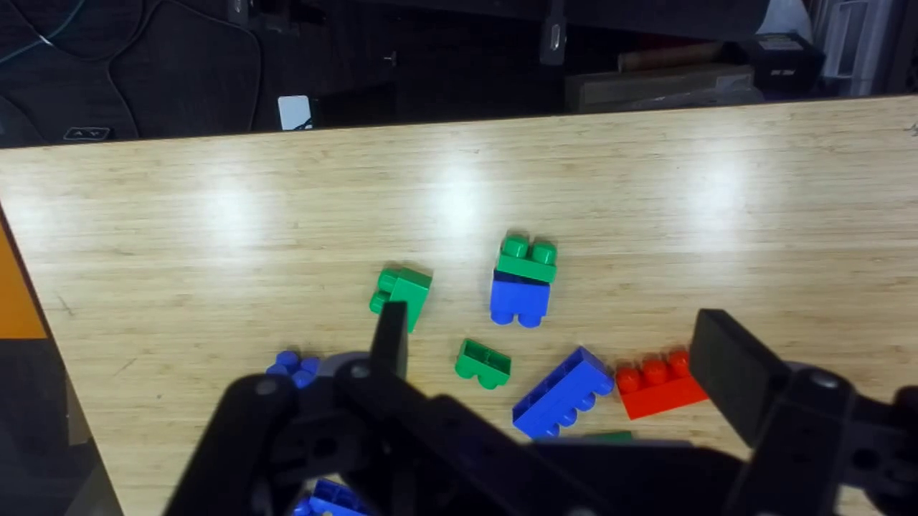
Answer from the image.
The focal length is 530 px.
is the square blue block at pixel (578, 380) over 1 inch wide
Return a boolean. true
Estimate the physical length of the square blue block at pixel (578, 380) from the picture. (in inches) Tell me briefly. Roughly 5.2 inches.
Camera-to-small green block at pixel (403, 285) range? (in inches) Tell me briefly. 23.4 inches from the camera.
